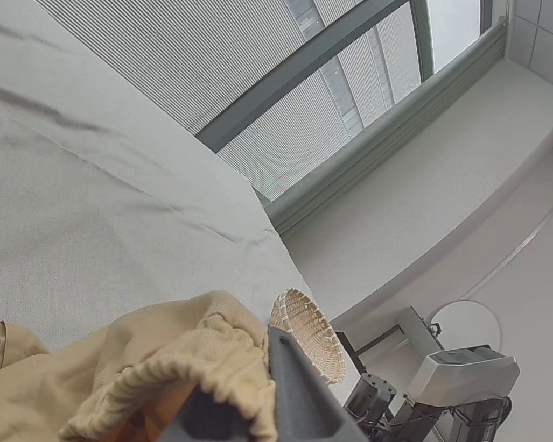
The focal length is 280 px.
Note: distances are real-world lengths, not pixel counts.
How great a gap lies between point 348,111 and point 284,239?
1.110 metres

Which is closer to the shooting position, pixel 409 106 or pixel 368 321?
pixel 409 106

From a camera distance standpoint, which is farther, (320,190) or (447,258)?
(447,258)

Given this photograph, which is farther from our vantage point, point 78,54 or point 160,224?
point 78,54

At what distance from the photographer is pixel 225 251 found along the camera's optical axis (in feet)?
2.561

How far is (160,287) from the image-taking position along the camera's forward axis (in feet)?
1.499

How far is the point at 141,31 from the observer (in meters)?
0.934

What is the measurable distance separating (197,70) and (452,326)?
272.9 centimetres

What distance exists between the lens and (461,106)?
201.7 centimetres

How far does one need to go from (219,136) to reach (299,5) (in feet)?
2.704

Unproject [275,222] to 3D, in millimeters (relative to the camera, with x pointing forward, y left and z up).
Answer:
(2076, 6, -15)

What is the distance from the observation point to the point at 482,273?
218.7 cm

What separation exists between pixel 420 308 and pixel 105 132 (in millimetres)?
2646

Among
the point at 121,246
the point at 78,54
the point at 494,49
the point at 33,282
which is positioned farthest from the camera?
the point at 494,49

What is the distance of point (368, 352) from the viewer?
7.731 ft

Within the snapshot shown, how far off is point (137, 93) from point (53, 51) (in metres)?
0.422

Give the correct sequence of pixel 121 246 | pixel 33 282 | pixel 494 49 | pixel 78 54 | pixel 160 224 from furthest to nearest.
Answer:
pixel 494 49
pixel 78 54
pixel 160 224
pixel 121 246
pixel 33 282

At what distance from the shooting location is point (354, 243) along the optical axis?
209.0 cm

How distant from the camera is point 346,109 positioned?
1.760 meters

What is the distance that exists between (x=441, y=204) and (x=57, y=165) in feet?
7.205

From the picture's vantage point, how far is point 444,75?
1782 millimetres

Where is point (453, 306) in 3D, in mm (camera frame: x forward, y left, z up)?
(2228, -1560, -784)

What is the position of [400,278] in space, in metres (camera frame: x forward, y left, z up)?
(2.046, -0.940, -0.447)
